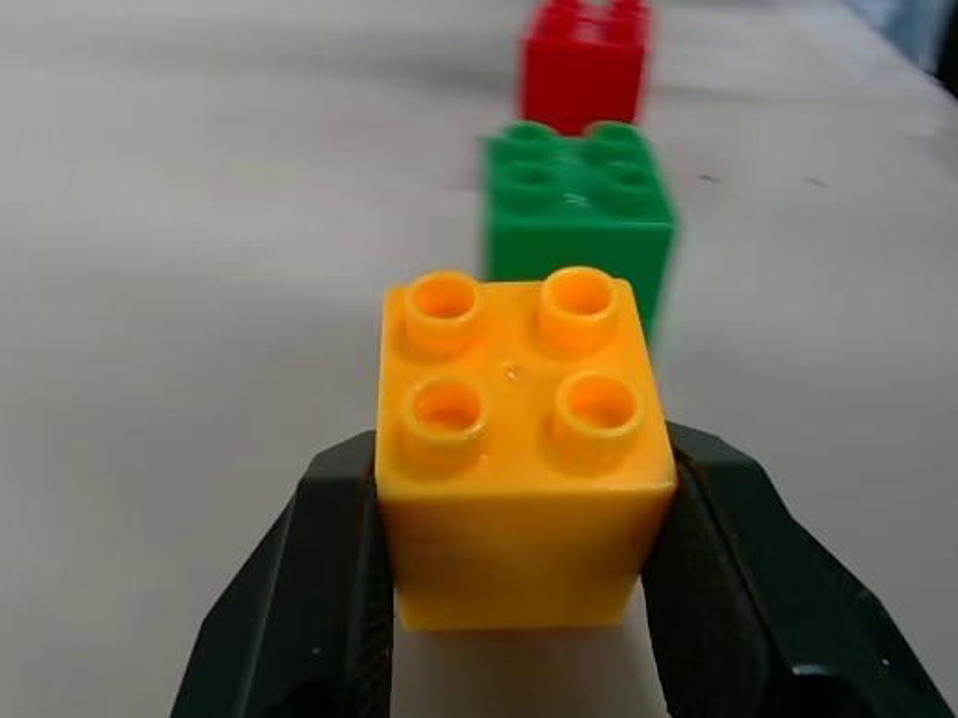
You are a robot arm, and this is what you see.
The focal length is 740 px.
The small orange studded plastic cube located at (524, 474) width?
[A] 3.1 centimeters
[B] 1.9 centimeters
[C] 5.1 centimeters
A
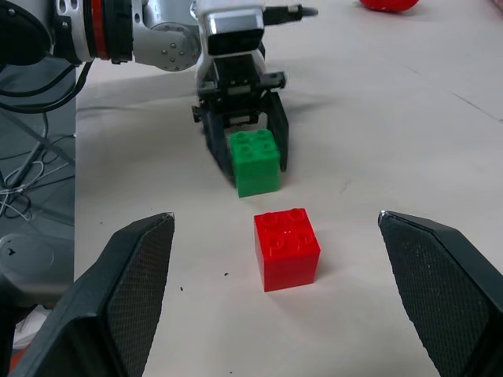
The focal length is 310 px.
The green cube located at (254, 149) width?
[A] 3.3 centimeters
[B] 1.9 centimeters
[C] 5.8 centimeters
A
